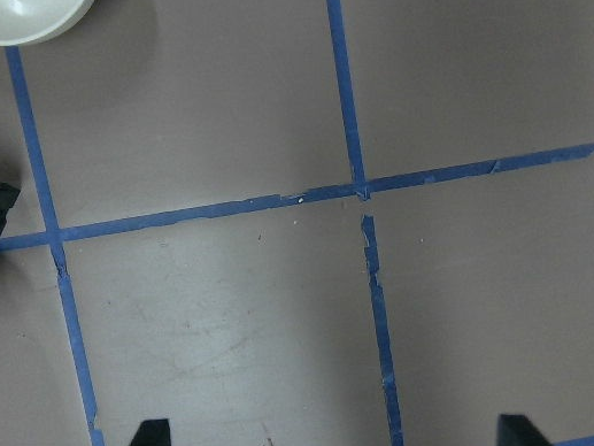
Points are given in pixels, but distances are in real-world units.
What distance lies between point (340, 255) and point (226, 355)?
0.12 metres

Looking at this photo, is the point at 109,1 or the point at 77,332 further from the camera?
the point at 77,332

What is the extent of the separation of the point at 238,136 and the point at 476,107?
0.593 ft

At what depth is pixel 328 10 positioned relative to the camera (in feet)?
1.29

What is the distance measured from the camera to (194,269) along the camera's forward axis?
41.1 centimetres

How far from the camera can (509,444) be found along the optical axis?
13.6 centimetres

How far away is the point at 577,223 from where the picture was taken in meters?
0.42

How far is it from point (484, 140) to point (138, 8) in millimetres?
275

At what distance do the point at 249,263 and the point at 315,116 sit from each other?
0.12 meters

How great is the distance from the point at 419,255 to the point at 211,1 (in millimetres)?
246

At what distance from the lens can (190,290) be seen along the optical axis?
0.41 metres

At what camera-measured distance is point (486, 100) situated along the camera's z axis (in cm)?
40.5

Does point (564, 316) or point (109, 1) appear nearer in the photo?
point (109, 1)

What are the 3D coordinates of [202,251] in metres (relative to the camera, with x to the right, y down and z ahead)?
(-0.073, 0.022, 0.409)

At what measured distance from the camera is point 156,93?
0.40 meters

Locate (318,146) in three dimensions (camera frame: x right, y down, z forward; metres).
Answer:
(0.016, -0.058, 0.404)

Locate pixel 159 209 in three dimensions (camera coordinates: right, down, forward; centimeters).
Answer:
(-10.5, -1.0, 40.5)

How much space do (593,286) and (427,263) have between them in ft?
0.44

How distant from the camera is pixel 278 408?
0.42 m

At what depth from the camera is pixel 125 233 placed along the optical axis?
1.332 feet
